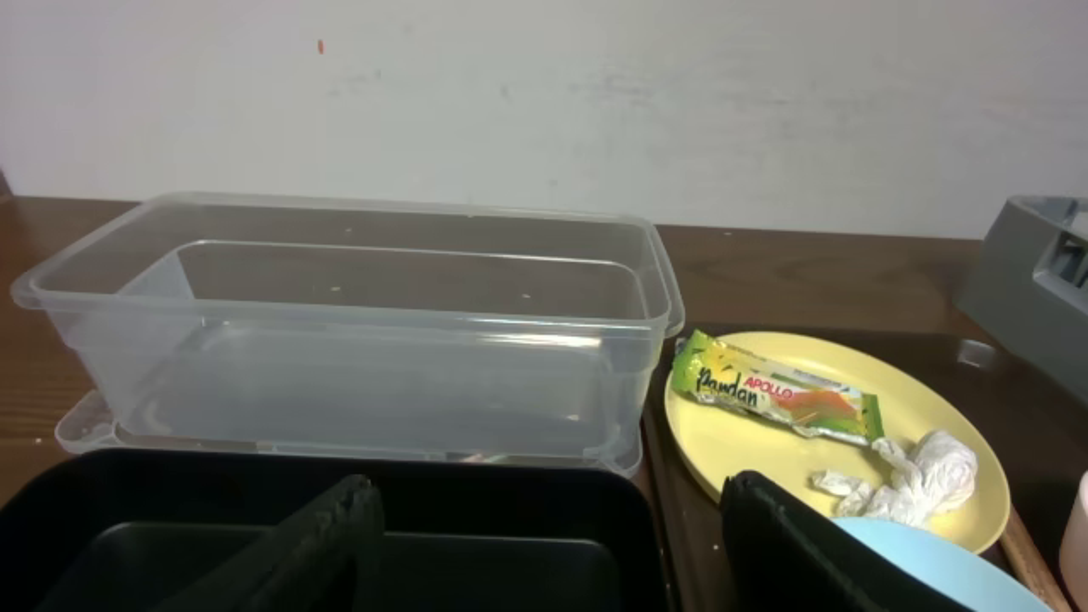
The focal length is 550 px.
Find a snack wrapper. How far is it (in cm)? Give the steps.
Pixel: (731, 379)
Edges: (675, 358), (882, 433)
Span in the image = √((882 − 675)² + (433 − 358)²) = 220 px
Real span ≈ 13.4 cm
Distance = focal length × real span / span in the image = 550 × 13.4 / 220 = 33.5 cm
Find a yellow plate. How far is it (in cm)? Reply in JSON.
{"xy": [731, 442], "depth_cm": 33.3}
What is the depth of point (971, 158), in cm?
58.4
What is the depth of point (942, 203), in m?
0.609
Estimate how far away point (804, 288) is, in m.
0.511
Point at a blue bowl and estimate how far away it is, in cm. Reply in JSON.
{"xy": [957, 572], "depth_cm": 22.4}
